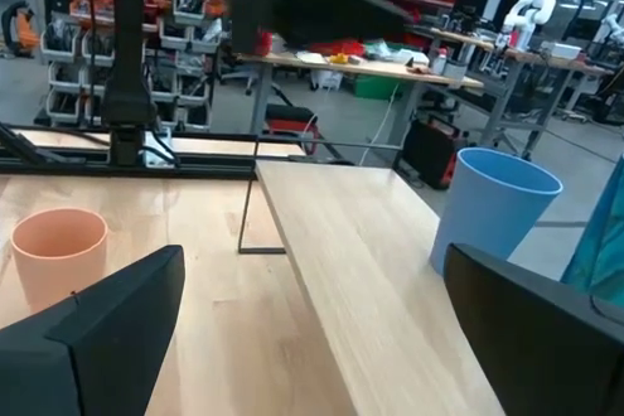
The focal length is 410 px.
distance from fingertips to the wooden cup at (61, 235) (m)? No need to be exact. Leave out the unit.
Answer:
0.35
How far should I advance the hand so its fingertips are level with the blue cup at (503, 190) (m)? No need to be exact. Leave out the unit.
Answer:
0.19
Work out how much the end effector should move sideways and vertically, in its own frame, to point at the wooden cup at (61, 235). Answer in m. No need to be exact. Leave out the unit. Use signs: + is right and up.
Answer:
-0.22, -0.12
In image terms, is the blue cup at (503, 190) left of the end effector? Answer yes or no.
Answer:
No
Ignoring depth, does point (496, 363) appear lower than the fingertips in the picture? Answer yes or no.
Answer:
Yes
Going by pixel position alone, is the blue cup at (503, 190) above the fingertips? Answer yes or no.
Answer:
Yes
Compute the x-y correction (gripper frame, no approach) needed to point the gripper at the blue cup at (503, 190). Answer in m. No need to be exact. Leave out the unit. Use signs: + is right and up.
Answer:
0.16, -0.05
